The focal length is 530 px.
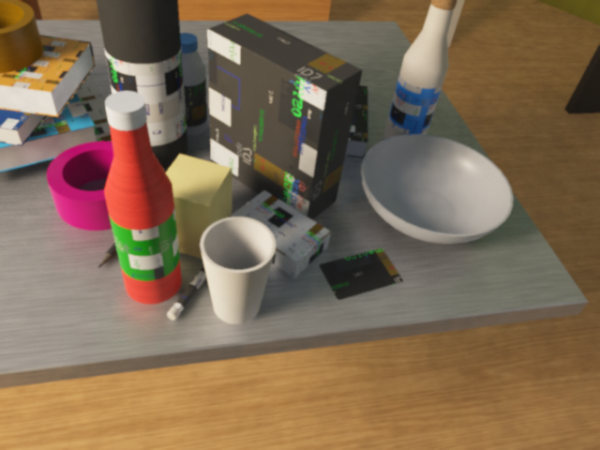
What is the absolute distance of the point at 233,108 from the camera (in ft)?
2.09

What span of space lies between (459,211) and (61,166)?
1.652 ft

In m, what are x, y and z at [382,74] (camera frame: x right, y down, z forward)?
(0.146, -0.268, 0.947)

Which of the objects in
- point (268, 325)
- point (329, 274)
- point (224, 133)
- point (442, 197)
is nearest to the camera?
point (268, 325)

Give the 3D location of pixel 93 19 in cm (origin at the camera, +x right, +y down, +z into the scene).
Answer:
(-97.4, -97.0, 250.3)

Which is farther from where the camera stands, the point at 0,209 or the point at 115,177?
the point at 0,209

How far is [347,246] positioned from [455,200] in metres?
0.18

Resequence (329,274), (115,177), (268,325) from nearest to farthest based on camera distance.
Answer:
(115,177), (268,325), (329,274)

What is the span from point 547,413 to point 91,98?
1.26m

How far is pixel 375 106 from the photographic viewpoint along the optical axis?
0.87m

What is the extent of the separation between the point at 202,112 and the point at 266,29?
0.626 ft

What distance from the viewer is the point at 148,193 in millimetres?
462

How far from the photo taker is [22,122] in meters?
0.63

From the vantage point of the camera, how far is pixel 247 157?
2.205 ft

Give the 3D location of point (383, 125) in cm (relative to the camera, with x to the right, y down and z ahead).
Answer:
(13.2, -15.7, 83.7)

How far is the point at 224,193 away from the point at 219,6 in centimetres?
196.6

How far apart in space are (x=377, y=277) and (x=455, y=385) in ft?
2.86

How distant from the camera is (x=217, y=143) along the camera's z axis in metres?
0.70

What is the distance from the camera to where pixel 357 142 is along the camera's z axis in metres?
0.76

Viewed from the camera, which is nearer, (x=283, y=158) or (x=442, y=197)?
(x=283, y=158)

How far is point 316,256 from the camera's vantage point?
2.061 ft

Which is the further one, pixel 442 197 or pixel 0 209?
pixel 442 197

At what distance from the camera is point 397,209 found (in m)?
0.70
